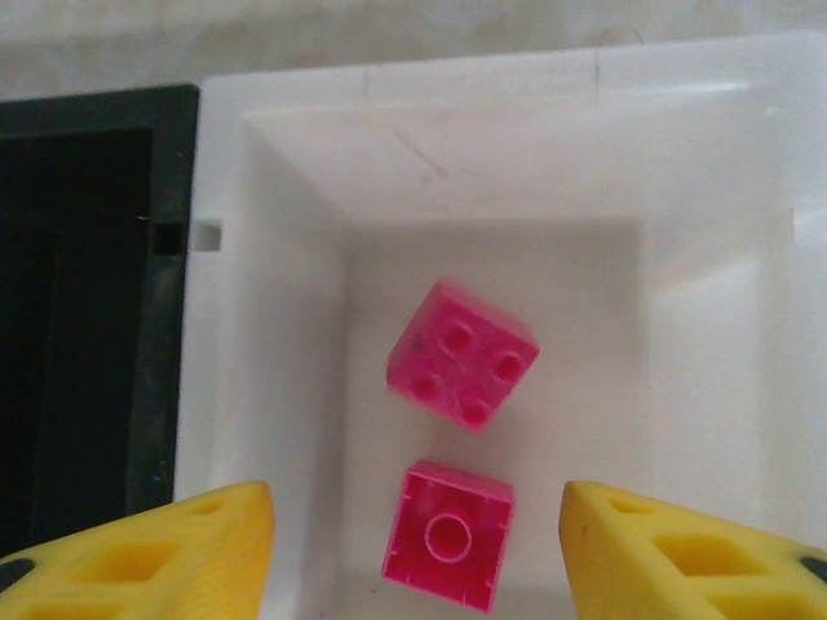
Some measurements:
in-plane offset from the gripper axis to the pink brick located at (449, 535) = Right 0.009 metres, then down 0.045 metres
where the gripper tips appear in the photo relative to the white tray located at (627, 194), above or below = Below
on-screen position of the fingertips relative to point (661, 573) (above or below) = Above
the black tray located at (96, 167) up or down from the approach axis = Up
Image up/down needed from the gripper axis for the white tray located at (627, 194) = Up
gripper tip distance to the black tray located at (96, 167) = 0.115 metres
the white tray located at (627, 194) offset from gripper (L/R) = Right 0.058 metres
